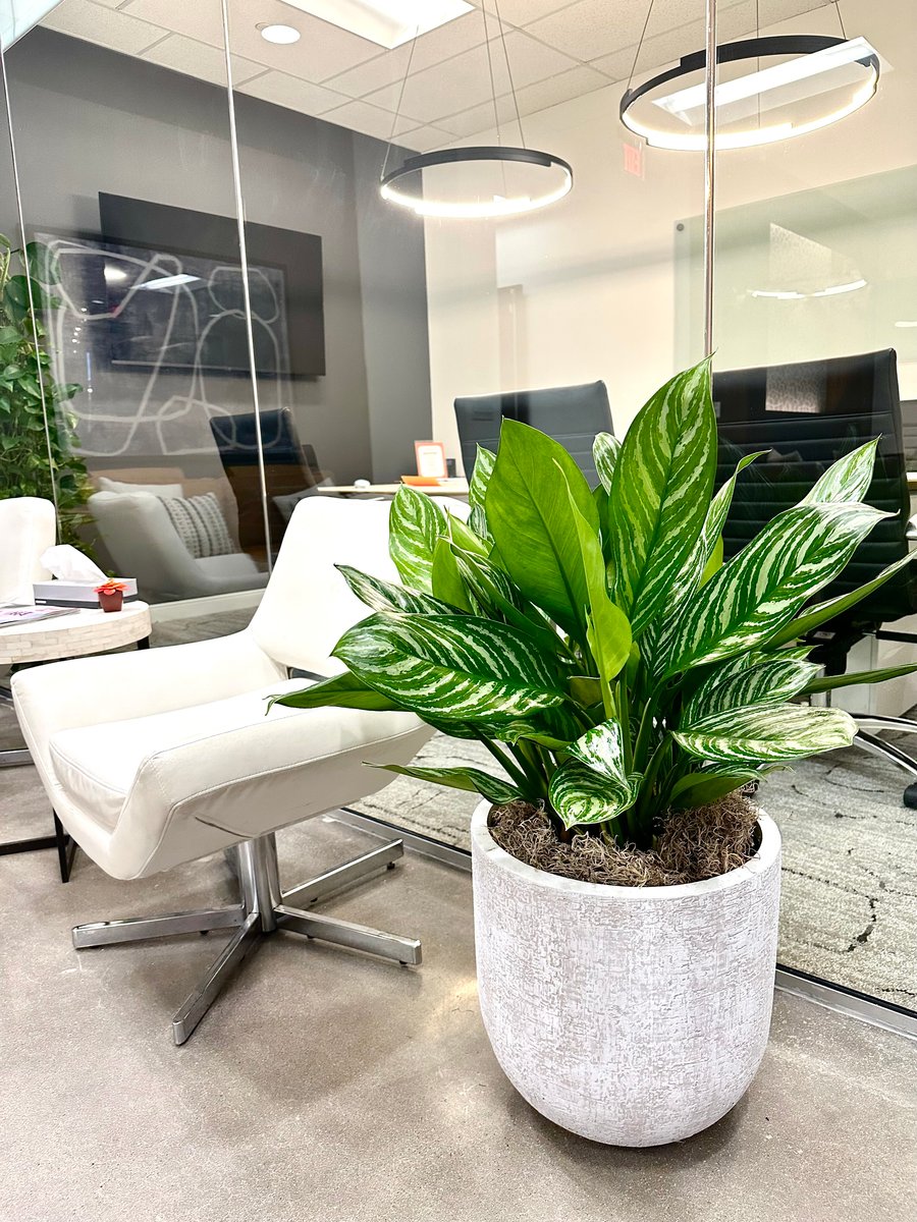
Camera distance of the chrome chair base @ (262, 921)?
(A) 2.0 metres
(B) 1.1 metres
(A)
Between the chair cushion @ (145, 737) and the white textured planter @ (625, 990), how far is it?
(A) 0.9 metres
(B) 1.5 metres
(A)
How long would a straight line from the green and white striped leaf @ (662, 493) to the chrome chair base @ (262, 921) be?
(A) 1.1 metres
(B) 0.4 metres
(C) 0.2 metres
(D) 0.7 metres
(A)
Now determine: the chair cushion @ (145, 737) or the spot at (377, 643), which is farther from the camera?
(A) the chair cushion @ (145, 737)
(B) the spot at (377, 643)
(A)
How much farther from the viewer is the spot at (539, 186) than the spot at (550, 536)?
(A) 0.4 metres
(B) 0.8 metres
(B)
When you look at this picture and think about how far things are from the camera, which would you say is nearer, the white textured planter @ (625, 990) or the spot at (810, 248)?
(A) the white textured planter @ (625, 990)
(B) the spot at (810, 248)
(A)
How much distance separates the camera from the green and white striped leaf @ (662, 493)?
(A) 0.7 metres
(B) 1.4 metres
(B)
